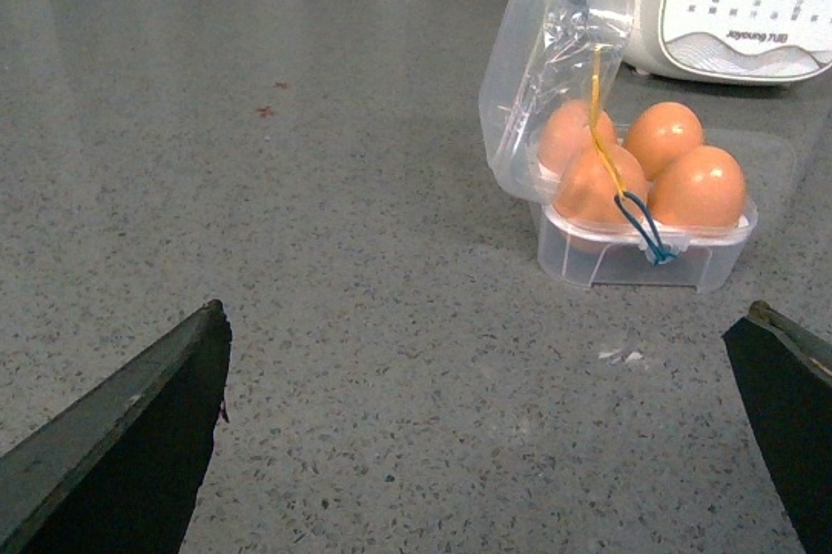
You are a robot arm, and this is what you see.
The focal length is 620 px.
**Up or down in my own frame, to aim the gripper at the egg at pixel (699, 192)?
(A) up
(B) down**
(B) down

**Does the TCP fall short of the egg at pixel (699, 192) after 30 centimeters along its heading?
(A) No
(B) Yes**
(A) No

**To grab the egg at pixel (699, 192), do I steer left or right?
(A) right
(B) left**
(A) right

